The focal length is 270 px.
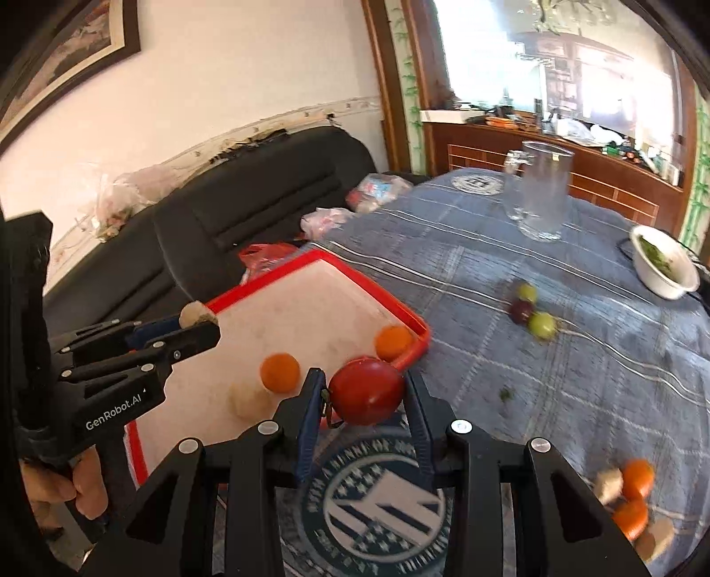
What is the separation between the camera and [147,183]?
696 millimetres

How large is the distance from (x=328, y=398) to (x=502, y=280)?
27.2cm

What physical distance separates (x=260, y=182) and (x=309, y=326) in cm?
89.2

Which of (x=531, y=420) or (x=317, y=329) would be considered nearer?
(x=531, y=420)

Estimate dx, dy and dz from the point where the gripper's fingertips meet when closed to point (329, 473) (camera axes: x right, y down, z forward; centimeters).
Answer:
(-2.6, 9.1, 4.9)

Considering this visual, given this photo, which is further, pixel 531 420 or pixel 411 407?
pixel 531 420

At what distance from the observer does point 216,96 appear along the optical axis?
80.1 cm

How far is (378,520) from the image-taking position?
0.15 meters

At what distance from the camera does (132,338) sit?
13.6cm

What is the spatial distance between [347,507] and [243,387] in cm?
13.1

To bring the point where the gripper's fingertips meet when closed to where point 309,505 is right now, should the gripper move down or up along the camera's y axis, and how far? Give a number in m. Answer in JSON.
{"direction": "down", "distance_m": 0.112}

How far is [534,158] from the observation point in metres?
0.29

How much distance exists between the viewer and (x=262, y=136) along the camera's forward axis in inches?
40.51

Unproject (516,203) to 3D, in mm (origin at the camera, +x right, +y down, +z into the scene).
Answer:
(244, -161, 361)

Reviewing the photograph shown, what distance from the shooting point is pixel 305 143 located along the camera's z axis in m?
1.03

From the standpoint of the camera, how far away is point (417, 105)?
46.35 inches

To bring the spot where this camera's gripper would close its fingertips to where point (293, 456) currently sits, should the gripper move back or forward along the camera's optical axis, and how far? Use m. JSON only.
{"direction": "back", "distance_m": 0.064}

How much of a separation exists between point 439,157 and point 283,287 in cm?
119.7

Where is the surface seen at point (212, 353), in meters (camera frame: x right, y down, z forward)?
(-0.169, 0.054, 0.273)

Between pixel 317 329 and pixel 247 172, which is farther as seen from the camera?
pixel 247 172

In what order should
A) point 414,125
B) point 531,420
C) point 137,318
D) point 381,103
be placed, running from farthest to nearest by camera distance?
point 414,125 > point 381,103 > point 137,318 > point 531,420

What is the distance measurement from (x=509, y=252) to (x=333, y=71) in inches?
58.64

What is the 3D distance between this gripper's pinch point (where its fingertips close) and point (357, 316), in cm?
16.6

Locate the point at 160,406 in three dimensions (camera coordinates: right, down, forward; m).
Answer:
(-0.219, 0.110, 0.222)

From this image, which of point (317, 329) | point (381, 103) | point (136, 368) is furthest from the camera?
point (381, 103)

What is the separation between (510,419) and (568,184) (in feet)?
1.16

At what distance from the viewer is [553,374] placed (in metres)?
0.20
